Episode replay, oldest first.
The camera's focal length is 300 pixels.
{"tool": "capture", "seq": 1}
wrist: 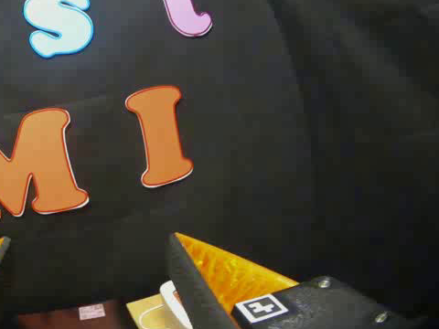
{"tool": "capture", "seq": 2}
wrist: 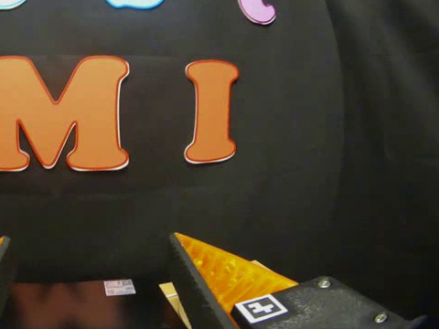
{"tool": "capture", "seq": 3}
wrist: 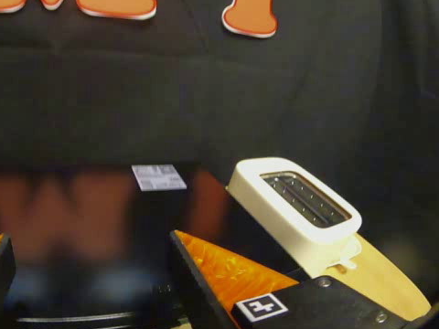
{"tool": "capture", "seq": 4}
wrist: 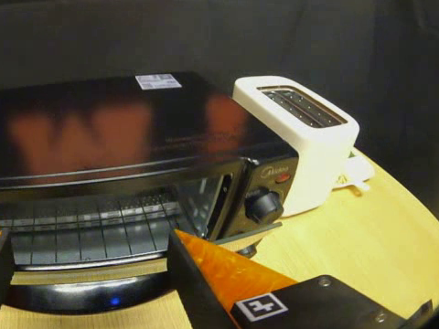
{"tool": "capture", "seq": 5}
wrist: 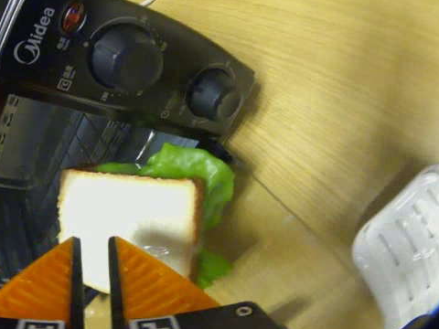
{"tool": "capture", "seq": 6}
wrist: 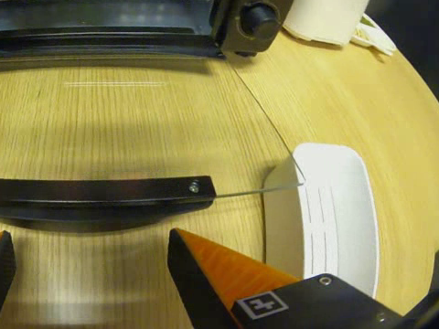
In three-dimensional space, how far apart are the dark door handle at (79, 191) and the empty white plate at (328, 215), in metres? approximately 0.145 meters
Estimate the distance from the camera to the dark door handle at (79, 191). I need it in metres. approximately 0.125 meters
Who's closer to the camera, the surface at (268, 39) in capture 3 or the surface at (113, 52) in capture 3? the surface at (113, 52) in capture 3
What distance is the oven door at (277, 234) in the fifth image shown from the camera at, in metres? approximately 0.218 meters
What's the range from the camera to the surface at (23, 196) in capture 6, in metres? approximately 0.113 meters
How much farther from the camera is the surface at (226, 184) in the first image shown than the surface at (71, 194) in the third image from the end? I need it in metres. 0.715 meters
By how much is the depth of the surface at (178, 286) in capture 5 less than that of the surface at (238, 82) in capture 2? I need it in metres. 0.688 meters
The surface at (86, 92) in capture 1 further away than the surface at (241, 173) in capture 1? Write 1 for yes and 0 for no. 0
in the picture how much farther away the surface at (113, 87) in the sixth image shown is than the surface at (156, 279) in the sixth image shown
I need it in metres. approximately 0.057 meters
